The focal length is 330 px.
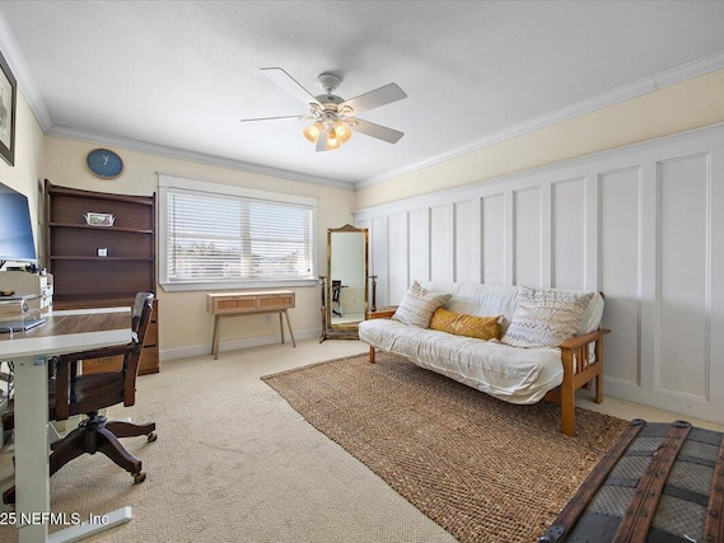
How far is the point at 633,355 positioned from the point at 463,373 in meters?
1.41

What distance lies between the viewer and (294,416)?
2.47 meters

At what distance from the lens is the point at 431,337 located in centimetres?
285

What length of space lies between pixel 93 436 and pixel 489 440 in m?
2.25

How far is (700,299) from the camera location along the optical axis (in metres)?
2.23

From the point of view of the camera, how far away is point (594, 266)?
272 centimetres

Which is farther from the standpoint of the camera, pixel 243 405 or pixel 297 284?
pixel 297 284

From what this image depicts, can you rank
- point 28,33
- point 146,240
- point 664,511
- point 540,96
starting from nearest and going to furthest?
1. point 664,511
2. point 28,33
3. point 540,96
4. point 146,240

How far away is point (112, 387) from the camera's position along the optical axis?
70.8 inches

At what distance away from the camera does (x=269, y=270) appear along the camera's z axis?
478cm

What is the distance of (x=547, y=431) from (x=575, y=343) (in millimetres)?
613

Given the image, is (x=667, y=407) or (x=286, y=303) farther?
(x=286, y=303)

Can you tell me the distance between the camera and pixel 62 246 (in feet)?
11.1

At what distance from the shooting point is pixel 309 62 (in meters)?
2.26

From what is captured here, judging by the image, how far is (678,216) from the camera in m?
2.31

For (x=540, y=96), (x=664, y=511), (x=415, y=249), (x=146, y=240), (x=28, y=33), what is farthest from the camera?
(x=415, y=249)

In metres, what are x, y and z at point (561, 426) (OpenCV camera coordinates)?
(1.34, 1.04, 2.13)

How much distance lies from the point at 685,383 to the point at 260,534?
296 cm

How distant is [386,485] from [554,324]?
67.5 inches

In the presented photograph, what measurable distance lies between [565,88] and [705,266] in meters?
1.66

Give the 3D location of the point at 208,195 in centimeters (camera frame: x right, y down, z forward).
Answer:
(-197, -98, 427)

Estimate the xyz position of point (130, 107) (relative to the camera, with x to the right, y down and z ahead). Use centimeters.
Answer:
(-203, -145, 296)

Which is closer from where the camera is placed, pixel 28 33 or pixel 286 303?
pixel 28 33
